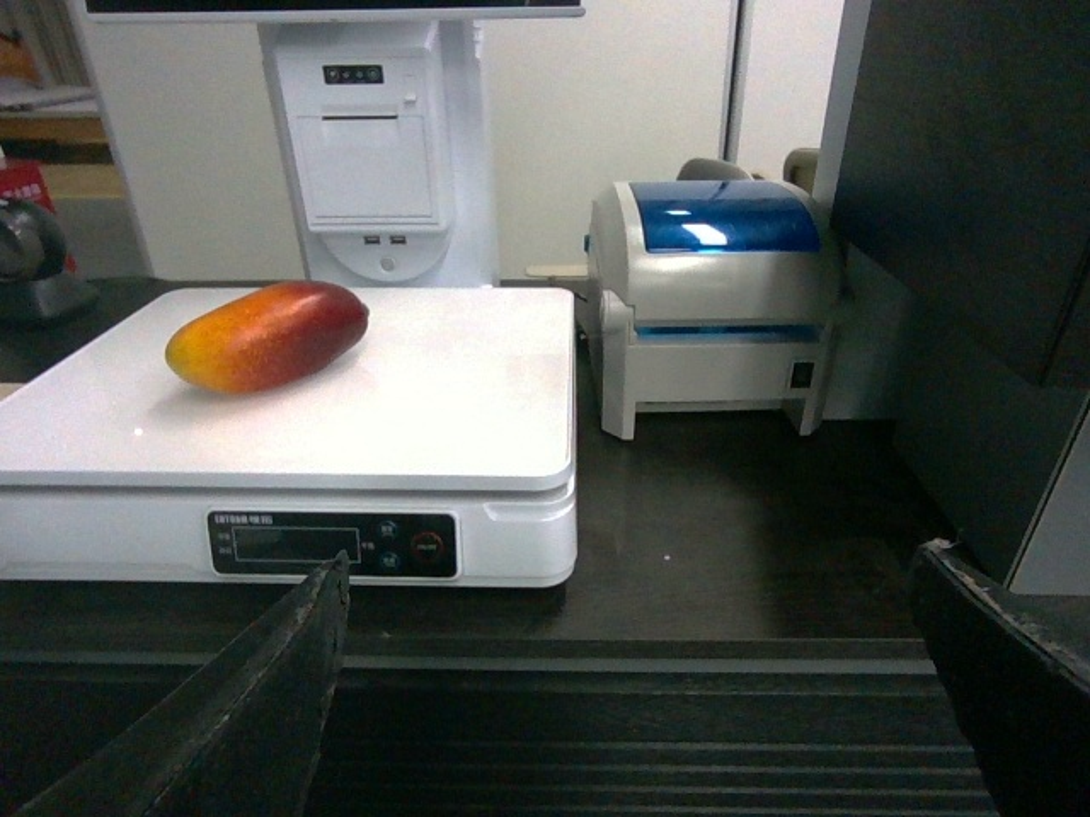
Would the mango be right of centre in a horizontally flipped copy of this image? yes
Suppose the image is mirrored across its horizontal midline. Is the mango then right or left of centre? left
